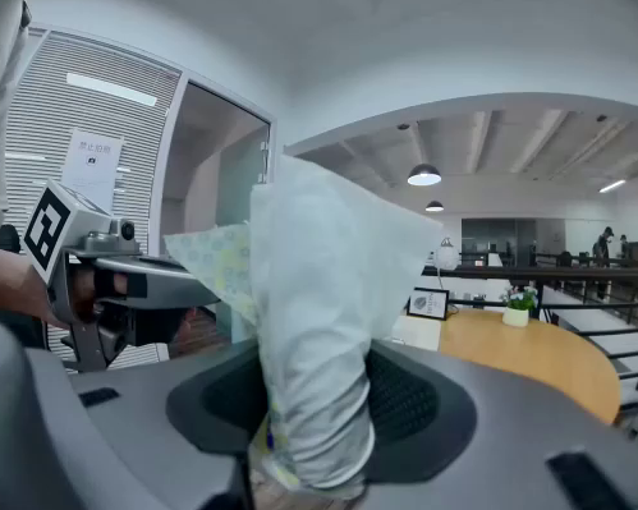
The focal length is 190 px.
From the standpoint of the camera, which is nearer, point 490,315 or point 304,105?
point 490,315

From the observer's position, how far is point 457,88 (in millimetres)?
868

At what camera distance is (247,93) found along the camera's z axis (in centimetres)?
131.8

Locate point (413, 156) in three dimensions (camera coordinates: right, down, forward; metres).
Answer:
(2.328, -2.411, 4.123)

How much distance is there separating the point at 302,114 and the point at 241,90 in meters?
0.635

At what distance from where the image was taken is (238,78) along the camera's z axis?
1.218 meters

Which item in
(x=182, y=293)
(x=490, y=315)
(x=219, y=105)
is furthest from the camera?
(x=219, y=105)

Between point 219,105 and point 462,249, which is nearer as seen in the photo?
point 219,105

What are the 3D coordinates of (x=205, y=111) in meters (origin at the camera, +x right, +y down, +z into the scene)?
(-0.917, -1.141, 1.188)

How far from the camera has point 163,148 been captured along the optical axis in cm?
89.1

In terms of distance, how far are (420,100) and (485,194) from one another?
5.333 metres

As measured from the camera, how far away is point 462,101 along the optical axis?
0.893 meters

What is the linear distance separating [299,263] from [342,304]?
25mm

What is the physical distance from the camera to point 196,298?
12.2 cm

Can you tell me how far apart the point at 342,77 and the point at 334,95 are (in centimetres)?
22.2

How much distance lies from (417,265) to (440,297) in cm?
87.9

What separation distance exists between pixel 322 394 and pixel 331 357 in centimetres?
1.7

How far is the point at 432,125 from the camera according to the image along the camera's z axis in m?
2.978

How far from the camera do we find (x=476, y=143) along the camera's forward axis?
3144 mm

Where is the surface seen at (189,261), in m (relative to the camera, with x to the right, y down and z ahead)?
(-0.073, 0.004, 0.097)

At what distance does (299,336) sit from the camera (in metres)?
0.074

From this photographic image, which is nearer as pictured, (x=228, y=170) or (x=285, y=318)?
(x=285, y=318)

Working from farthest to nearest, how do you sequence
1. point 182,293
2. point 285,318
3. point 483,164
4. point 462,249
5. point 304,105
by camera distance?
1. point 462,249
2. point 483,164
3. point 304,105
4. point 182,293
5. point 285,318
